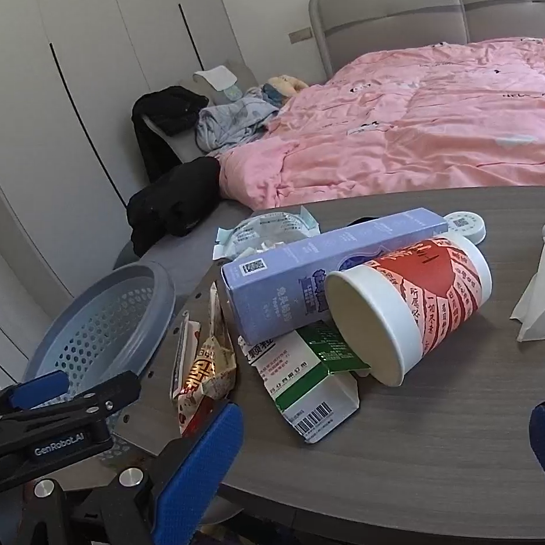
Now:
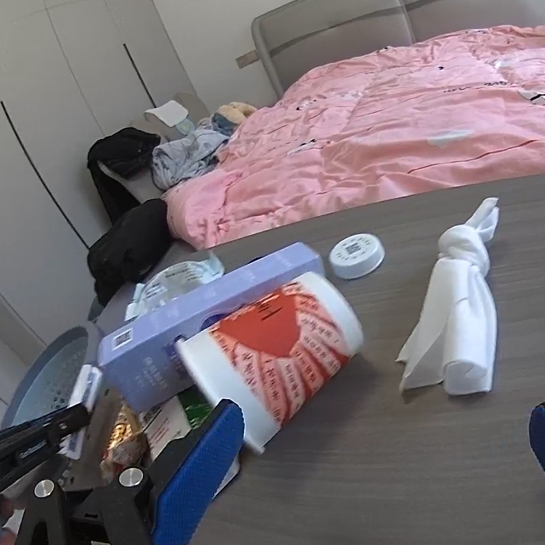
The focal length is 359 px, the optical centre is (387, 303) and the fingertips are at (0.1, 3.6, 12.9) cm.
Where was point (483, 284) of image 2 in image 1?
out of view
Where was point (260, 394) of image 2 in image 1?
[421, 326]
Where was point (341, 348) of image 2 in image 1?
[478, 299]
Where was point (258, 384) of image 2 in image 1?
[421, 316]
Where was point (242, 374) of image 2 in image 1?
[409, 305]
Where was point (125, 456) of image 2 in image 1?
[212, 392]
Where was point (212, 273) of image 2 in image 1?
[307, 227]
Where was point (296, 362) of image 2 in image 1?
[450, 303]
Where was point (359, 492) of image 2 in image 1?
[484, 424]
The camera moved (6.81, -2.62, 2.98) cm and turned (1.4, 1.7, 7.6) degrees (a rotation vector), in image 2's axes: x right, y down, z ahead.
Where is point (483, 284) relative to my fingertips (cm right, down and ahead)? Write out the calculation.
Match in image 1: out of view, so can't triangulate
Depth: about 18.9 cm
Right of the camera: about 5.2 cm
Down from the camera: about -1.1 cm
From the fingertips = (right, down, depth) - fingertips = (5.2, -1.1, 18.9) - (0.1, 3.6, 12.9) = (5.1, -4.7, 6.0) cm
Would closing now pinch that exact spot? no
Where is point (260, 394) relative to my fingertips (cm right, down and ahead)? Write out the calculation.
Match in image 1: (421, 326)
Lens distortion: small
Corrected for the turn = (421, 326) rotated by (-1.4, -1.7, -7.6) degrees = (414, 331)
Shift in x = 414 - 260 = 154 px
Pixels from centre = 414 - 387 = 27 px
Depth = (focal length * move right - pixels from centre * move ahead) / shift = (359 * 6.81 - 27 * 2.98) / 154 = (2444.79 - 80.46) / 154 = 2364.33 / 154 = 15.4 cm
Right of the camera: about -5.8 cm
Down from the camera: about 4.2 cm
From the fingertips = (right, down, depth) - fingertips = (-5.8, 4.2, 15.4) - (0.1, 3.6, 12.9) = (-5.9, 0.6, 2.5) cm
Would closing now pinch that exact spot? no
